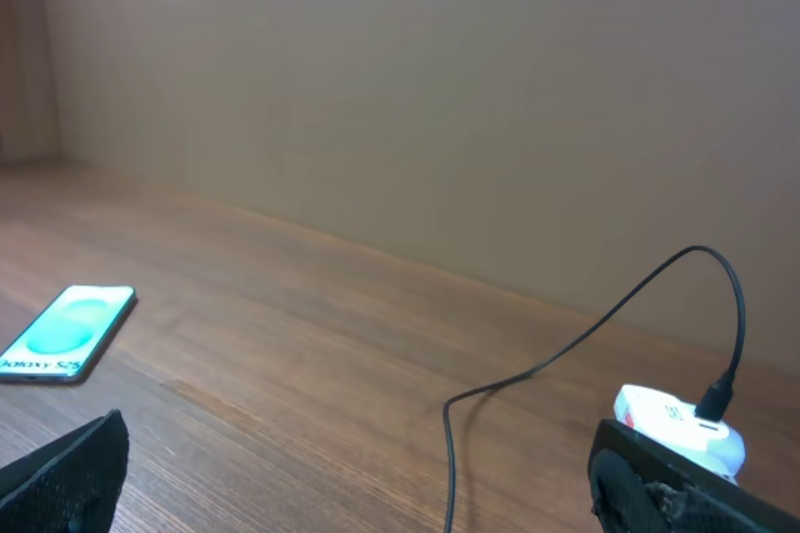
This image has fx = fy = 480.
Prompt: The white adapter is to the right of the end effector, true? Yes or no?
Response: Yes

Prompt: The phone is to the right of the end effector, true? Yes or no?
Response: No

Prompt: What is the forward (approach-axis) distance from the jaw tips to the phone? Tell me briefly.
Response: The phone is 24.8 centimetres ahead.

